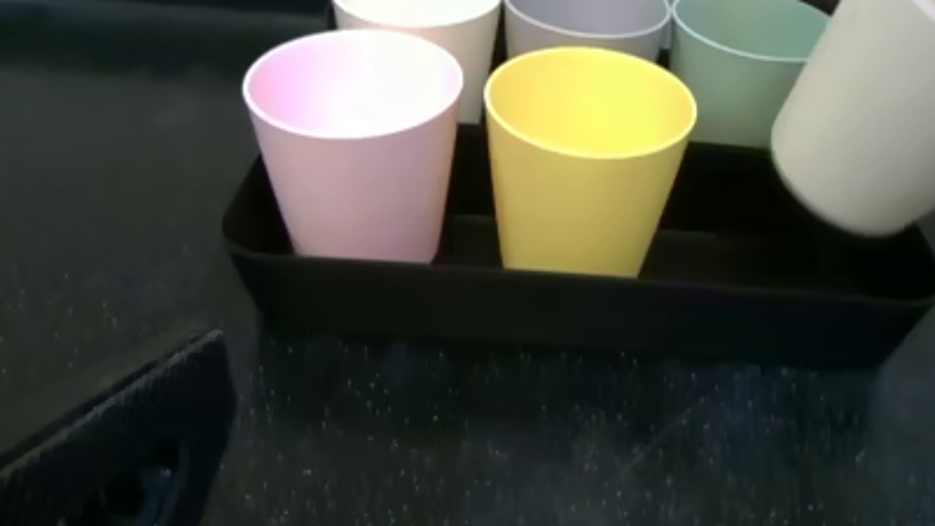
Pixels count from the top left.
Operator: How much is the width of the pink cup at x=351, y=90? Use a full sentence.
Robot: The breadth of the pink cup at x=351, y=90 is about 6.4 cm.
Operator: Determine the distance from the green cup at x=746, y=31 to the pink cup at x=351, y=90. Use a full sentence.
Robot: The straight-line distance between the green cup at x=746, y=31 and the pink cup at x=351, y=90 is 19.2 cm.
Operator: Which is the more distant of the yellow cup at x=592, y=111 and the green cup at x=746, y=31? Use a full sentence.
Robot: Of the yellow cup at x=592, y=111 and the green cup at x=746, y=31, the one farther from the camera is the green cup.
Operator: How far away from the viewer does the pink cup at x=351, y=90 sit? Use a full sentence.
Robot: From the lens, the pink cup at x=351, y=90 is about 29.5 cm away.
